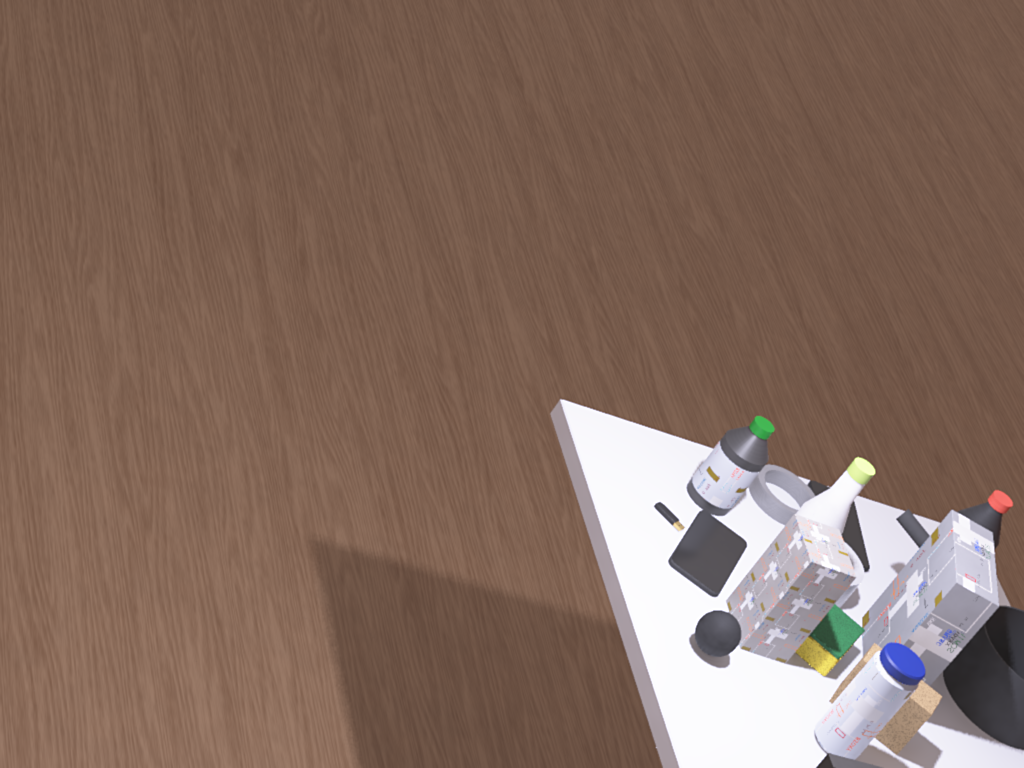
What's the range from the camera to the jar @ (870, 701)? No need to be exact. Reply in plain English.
Roughly 10 ft from the viewpoint.
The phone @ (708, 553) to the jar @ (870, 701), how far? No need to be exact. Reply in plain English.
Around 1 ft, point to point.
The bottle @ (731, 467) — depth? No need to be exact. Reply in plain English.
The camera is 11 ft from the bottle @ (731, 467).
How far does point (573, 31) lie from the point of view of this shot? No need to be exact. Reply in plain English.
Roughly 20 ft.
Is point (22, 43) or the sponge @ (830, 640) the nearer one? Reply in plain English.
The sponge @ (830, 640) is in front.
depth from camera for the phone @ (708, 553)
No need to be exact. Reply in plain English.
The phone @ (708, 553) sits about 11 ft away.
